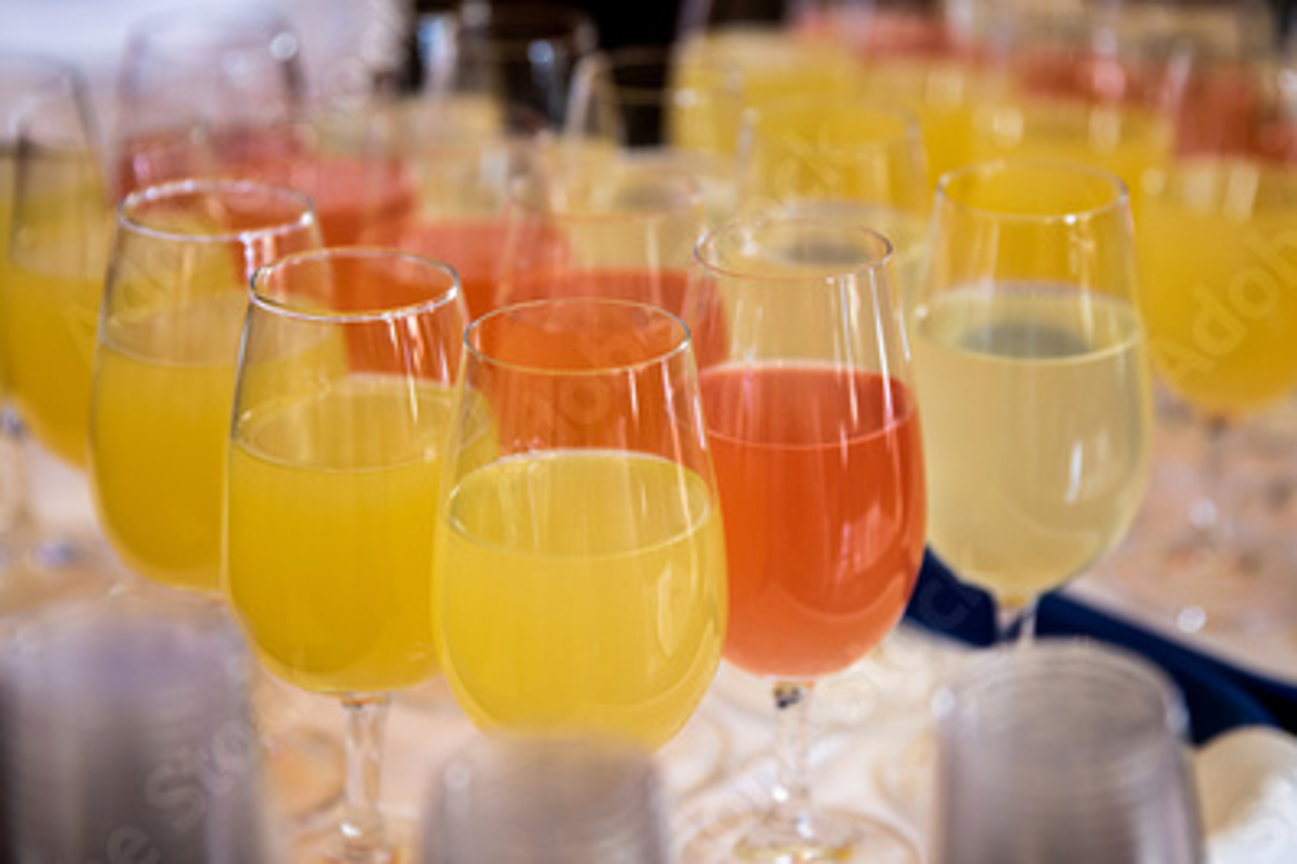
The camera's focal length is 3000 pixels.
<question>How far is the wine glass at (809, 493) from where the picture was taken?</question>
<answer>87.4cm</answer>
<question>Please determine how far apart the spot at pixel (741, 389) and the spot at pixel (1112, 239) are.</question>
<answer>14.6cm</answer>
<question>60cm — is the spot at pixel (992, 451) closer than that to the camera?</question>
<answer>no</answer>
